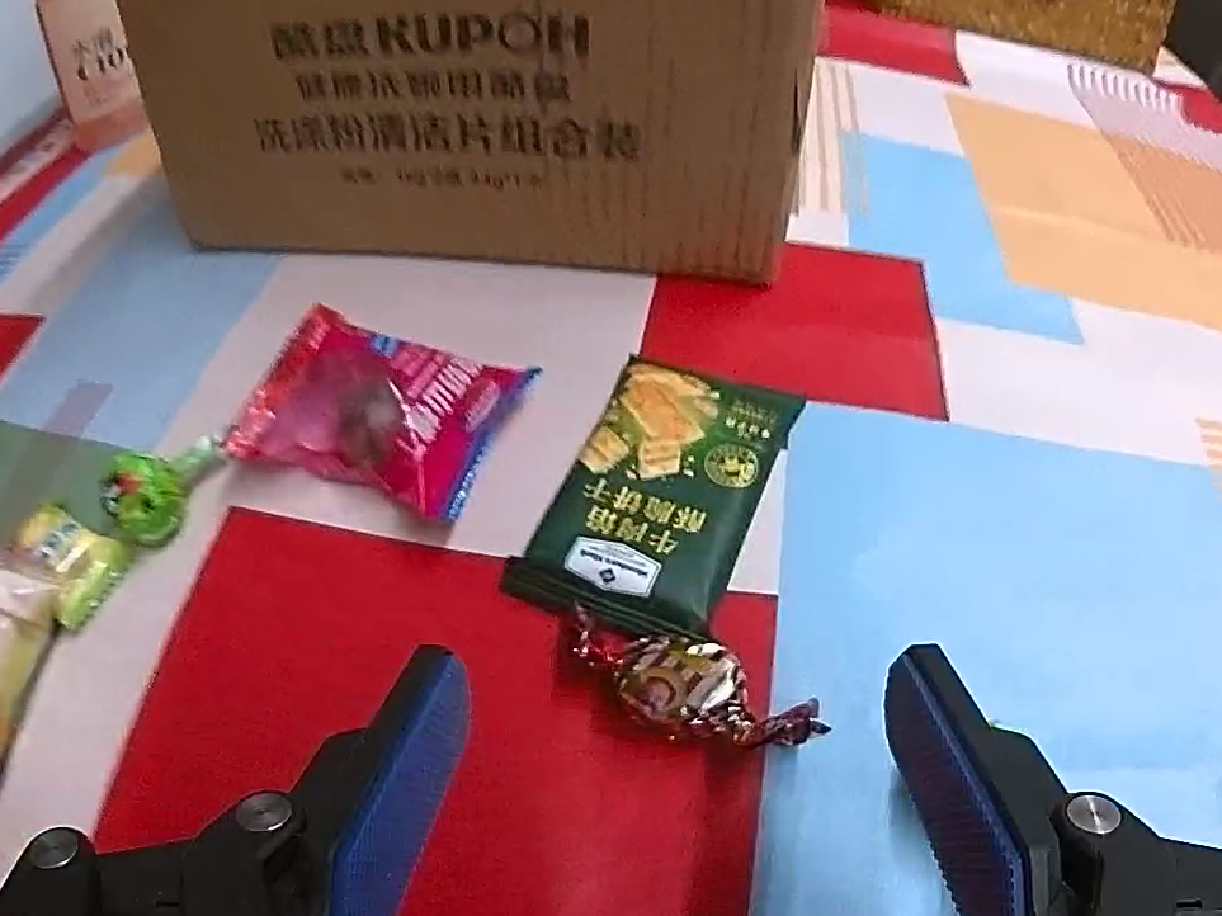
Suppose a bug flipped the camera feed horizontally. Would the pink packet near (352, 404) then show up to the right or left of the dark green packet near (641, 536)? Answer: Right.
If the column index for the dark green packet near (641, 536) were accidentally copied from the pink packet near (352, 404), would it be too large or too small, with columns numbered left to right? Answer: Too small.
